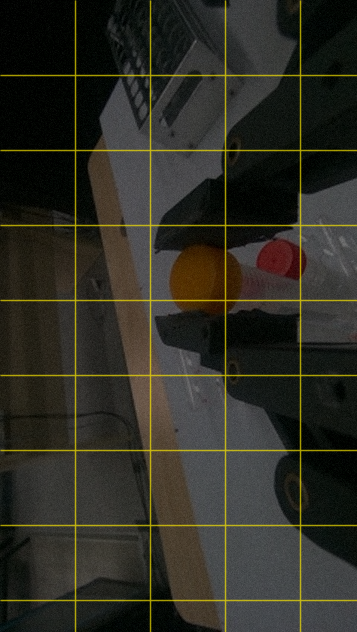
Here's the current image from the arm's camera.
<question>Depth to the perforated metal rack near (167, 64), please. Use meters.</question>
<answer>0.332 m</answer>
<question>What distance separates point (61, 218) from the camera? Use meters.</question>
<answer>1.880 m</answer>
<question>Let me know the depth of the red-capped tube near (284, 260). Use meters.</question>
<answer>0.146 m</answer>
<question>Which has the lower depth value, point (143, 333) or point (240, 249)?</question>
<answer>point (240, 249)</answer>
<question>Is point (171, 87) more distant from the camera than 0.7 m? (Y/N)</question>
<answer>N</answer>
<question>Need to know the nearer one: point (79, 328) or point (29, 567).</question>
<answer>point (79, 328)</answer>
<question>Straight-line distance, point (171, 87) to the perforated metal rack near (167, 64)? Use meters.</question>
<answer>0.027 m</answer>
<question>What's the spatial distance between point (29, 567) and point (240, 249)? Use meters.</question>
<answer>3.339 m</answer>
